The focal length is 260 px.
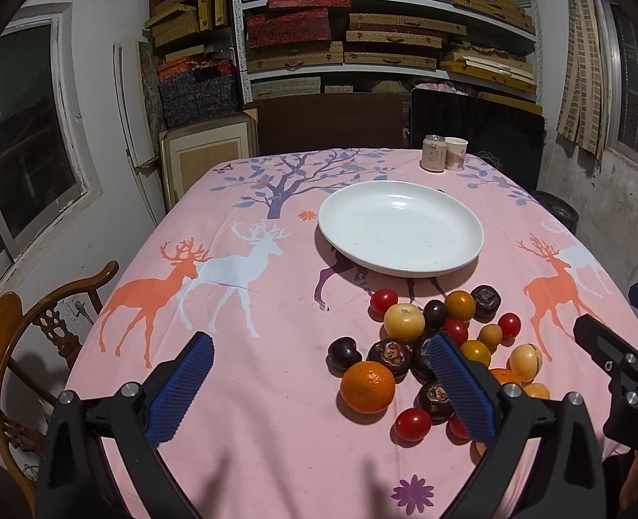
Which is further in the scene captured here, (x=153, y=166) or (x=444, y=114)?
(x=153, y=166)

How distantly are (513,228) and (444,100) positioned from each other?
113.1 centimetres

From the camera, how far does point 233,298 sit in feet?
1.026

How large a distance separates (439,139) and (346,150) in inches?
11.56

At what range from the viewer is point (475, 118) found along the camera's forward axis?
1153 millimetres

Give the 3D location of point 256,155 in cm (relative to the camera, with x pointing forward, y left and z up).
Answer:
(138.3, 35.6, 59.1)

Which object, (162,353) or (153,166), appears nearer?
(162,353)

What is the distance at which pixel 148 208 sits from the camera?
4.557 feet

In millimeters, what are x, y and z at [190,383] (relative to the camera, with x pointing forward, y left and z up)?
(82, 48, -46)

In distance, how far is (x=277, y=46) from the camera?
1067mm

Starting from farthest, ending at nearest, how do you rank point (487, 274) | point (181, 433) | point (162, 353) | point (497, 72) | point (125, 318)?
point (497, 72)
point (487, 274)
point (125, 318)
point (162, 353)
point (181, 433)

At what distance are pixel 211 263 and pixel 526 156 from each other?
189.0 centimetres

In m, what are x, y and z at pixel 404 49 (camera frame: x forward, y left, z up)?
(1.069, -0.479, 1.180)

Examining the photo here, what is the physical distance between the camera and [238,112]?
1290mm

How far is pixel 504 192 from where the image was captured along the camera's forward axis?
1.688 feet

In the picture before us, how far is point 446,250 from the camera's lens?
0.357 meters

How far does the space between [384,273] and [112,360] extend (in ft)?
1.155

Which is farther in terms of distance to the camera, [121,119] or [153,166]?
[153,166]

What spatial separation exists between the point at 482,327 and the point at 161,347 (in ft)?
1.214

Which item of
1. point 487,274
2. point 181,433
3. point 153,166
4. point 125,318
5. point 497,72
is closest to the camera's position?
point 181,433

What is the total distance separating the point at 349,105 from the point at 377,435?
149.8 centimetres

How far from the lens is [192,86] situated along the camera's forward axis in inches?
49.44

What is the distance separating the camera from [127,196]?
1.189 m
